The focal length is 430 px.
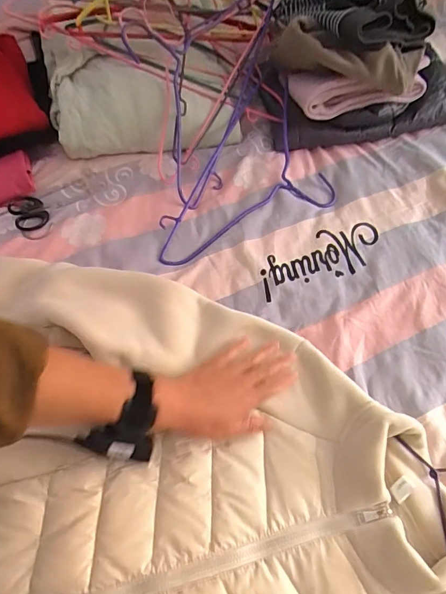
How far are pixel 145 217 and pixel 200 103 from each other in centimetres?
21.2

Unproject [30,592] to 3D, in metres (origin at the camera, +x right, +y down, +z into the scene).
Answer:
(-0.191, 0.293, 0.415)

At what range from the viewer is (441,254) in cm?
62.4

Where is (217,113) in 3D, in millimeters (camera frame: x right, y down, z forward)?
(-10, -307, 718)

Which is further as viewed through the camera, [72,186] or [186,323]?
[72,186]

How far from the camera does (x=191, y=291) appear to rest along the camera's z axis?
579 mm

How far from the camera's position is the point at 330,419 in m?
0.507

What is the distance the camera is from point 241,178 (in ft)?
2.341

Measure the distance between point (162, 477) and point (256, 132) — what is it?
574 mm

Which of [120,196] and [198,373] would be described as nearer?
[198,373]

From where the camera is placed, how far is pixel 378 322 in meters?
0.583

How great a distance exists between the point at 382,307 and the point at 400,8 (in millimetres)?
444

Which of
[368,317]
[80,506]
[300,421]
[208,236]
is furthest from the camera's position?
[208,236]

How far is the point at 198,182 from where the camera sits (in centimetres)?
69.0

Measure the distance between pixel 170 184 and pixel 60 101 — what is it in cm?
22.7

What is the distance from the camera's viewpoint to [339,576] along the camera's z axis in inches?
16.81

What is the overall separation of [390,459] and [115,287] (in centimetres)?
38.4

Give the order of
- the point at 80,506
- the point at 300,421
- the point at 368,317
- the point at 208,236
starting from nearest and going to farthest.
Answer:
the point at 80,506
the point at 300,421
the point at 368,317
the point at 208,236

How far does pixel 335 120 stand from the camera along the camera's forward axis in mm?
715

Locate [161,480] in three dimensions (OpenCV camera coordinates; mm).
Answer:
(-69, 205, 471)

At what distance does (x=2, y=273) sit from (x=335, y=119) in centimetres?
57.0

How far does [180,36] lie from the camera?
674 mm

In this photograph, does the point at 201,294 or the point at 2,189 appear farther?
the point at 2,189
